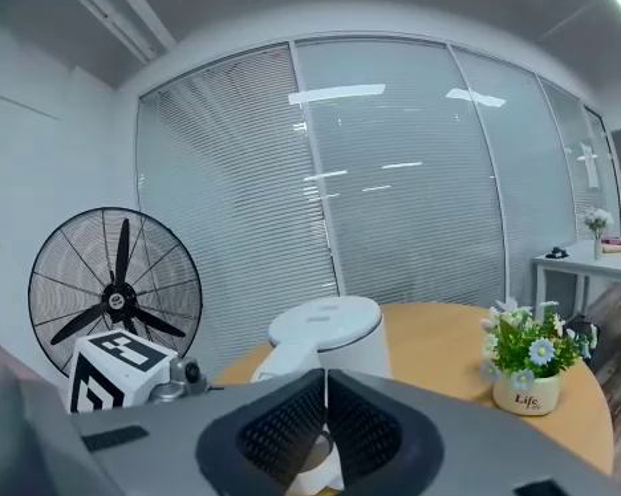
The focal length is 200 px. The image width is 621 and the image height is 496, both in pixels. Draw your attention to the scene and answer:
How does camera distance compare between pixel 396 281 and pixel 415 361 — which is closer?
pixel 415 361

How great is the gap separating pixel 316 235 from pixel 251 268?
1.175 ft

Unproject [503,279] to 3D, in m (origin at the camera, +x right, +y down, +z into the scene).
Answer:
(1.208, 0.175, 0.921)

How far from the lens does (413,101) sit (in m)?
0.905

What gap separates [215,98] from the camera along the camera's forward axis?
3.100 ft

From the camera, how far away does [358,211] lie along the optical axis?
3.100ft

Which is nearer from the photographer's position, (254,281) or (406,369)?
(406,369)

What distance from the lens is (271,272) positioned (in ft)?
3.186

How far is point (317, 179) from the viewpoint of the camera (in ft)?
3.111

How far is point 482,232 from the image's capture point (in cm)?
91.9

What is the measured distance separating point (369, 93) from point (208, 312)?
1448 millimetres

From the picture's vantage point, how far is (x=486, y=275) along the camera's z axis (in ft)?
3.042

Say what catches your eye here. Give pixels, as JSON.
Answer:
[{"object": "kettle", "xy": [331, 333]}]

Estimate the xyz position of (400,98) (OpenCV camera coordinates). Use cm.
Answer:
(46.9, -83.5, 90.8)

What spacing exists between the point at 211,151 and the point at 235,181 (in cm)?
22.0

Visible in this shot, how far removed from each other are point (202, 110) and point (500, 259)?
1.947m

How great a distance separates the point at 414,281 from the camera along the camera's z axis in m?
0.947
